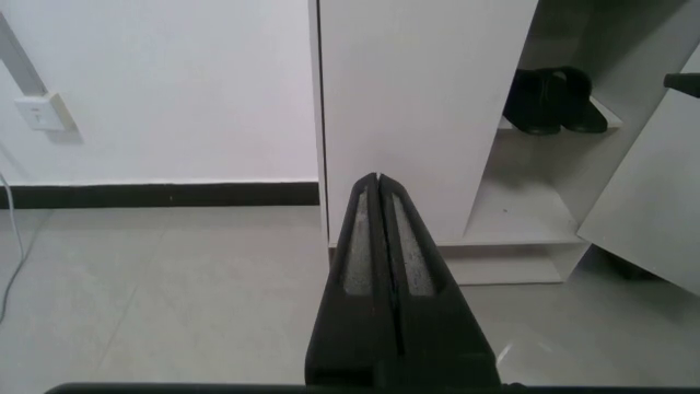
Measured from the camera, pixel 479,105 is 41.8cm away.
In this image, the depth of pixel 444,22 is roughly 35.6cm.
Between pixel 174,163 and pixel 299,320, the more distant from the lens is pixel 174,163.
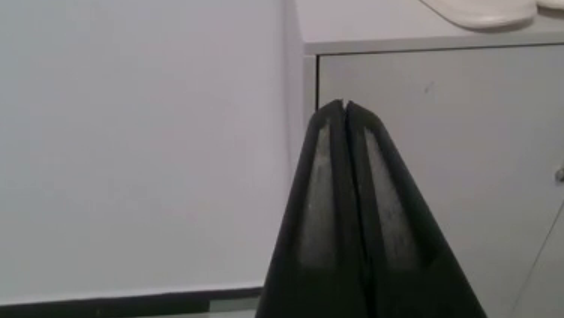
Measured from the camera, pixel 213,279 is 85.0cm away.
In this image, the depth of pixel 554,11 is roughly 32.4cm.
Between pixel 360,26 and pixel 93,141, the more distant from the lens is pixel 93,141.
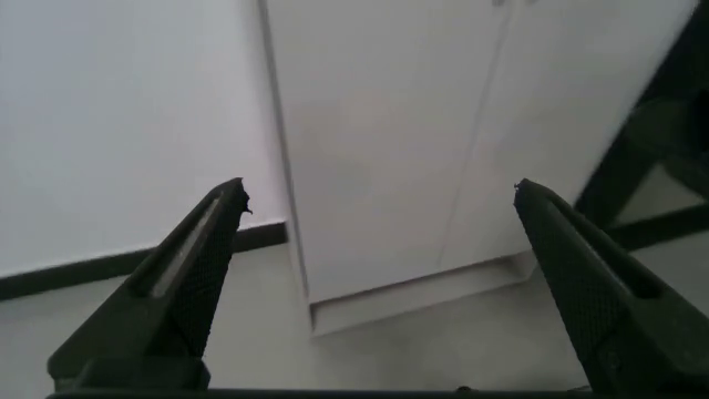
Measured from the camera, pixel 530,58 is 36.1cm away.
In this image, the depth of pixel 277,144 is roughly 33.7cm.
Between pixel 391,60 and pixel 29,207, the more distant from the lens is pixel 29,207.
